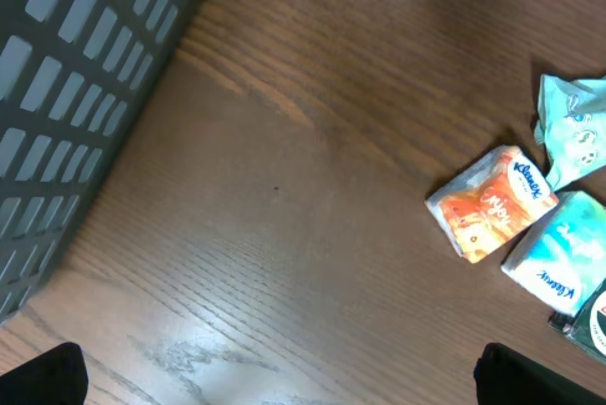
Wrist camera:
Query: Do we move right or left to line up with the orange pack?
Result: Right.
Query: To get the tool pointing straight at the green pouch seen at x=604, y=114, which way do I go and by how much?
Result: 8.5 inches right, then 0.9 inches up.
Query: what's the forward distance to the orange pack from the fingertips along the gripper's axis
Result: 7.2 inches.
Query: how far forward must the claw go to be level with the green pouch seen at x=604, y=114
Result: 7.8 inches.
